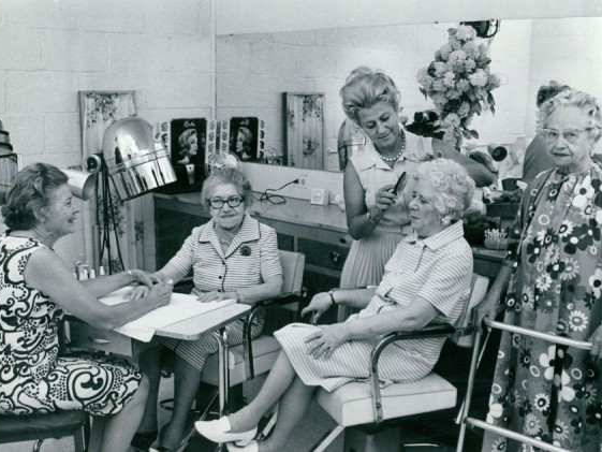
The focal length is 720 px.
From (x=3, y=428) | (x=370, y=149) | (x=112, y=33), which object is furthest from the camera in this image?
(x=112, y=33)

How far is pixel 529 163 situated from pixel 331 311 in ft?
3.68

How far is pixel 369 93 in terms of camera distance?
8.48ft

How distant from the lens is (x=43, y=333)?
234 centimetres

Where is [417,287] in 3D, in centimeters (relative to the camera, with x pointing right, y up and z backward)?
(39, -20, -239)

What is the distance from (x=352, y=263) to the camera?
285 centimetres

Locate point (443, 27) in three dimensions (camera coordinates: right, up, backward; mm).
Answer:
(652, 906, -3276)

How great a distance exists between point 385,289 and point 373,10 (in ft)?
5.66

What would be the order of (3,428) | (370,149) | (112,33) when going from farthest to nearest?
1. (112,33)
2. (370,149)
3. (3,428)

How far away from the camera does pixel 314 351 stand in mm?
2349

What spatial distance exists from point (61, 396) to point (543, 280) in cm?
156

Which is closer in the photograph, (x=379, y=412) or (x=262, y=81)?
(x=379, y=412)

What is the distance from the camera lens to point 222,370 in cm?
255

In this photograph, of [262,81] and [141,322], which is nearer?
[141,322]

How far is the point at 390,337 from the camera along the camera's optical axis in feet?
7.32

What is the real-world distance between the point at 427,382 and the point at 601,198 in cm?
81

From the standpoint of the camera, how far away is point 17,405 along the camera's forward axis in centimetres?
224

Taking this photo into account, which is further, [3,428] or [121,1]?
[121,1]

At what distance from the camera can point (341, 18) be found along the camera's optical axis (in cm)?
375

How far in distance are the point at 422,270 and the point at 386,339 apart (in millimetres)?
294

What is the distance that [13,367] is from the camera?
2277 mm

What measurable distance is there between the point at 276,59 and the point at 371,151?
1.61 metres

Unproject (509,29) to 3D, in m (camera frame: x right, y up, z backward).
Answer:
(0.88, 0.83, -3.04)
